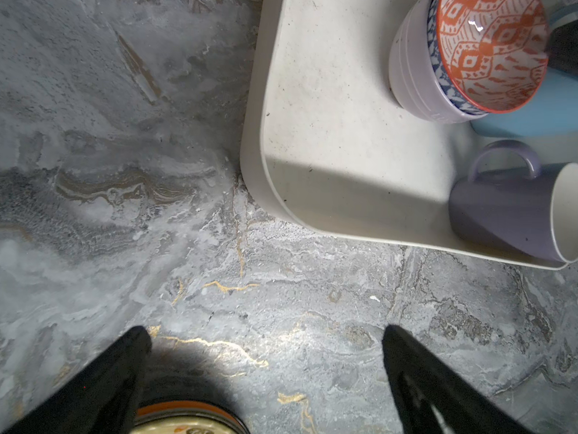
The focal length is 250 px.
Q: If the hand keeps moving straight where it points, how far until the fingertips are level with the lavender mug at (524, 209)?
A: Around 13.7 centimetres to go.
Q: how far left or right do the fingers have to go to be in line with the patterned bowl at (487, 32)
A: About 21.2 centimetres to the right.
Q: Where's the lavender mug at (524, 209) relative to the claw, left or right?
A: That's right.
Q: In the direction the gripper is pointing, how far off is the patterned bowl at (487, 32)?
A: About 21.2 centimetres along the axis.
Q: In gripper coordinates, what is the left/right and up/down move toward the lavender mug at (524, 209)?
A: Move 24.1 centimetres to the right and 2.2 centimetres down.
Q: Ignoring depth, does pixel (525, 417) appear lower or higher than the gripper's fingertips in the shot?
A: In the shot, pixel (525, 417) appears lower than the gripper's fingertips.
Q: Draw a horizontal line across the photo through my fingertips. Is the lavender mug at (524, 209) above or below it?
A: In the photo, the lavender mug at (524, 209) is above the fingertips.
